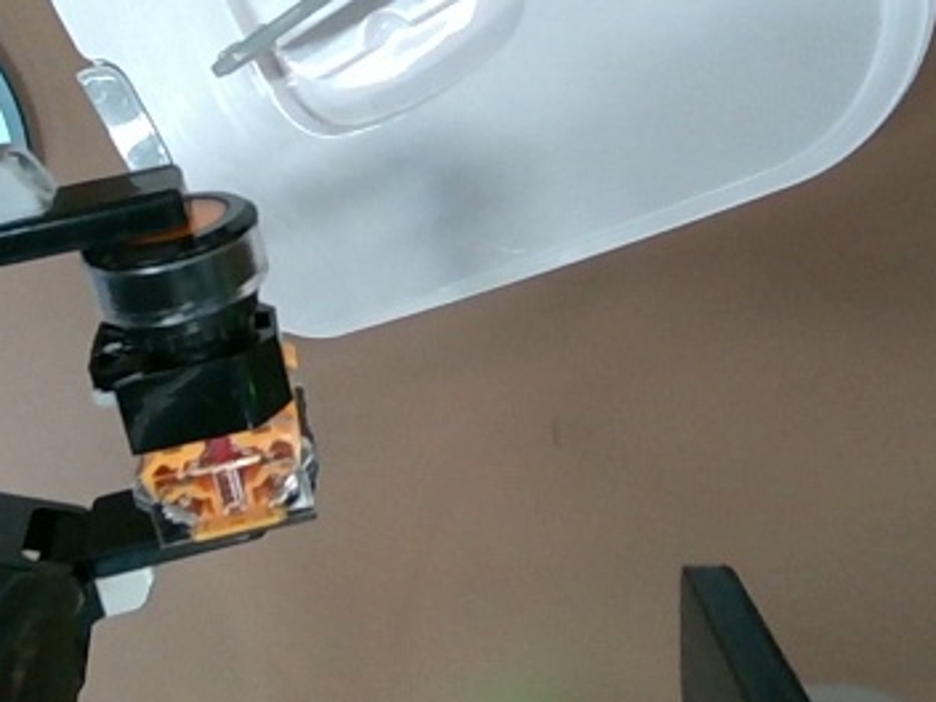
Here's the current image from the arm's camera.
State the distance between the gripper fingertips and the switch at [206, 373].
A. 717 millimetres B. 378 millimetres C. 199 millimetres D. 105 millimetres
D.
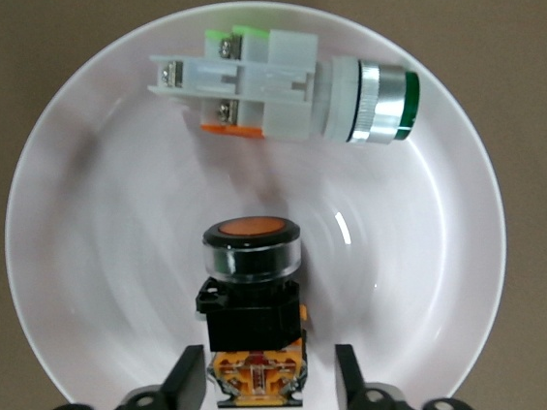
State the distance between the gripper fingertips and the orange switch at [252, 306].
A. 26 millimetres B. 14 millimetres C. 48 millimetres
C.
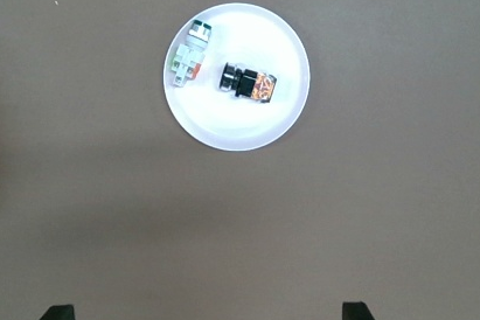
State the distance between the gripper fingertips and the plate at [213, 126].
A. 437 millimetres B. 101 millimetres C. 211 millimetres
A.
